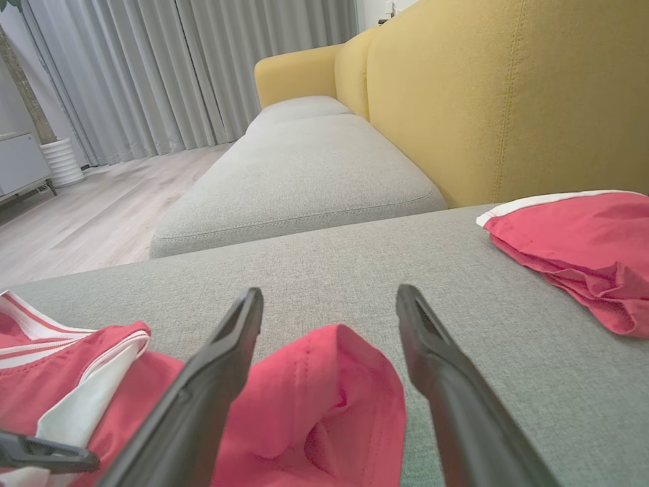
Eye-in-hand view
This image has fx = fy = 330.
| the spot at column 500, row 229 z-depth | 29.6 cm |
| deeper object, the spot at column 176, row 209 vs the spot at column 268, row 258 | the spot at column 176, row 209 |
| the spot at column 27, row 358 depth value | 18.8 cm |
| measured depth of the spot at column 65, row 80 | 313.7 cm |
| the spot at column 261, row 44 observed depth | 315.0 cm |
